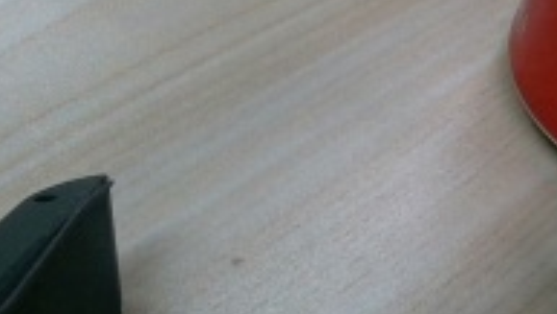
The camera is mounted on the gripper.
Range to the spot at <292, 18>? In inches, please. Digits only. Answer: 5.3
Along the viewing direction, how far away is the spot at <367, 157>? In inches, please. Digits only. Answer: 4.6
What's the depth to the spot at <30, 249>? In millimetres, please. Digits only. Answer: 70
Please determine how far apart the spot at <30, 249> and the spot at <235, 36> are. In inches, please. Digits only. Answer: 2.9
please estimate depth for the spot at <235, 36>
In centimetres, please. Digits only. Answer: 13.2
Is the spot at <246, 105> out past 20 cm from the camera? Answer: No
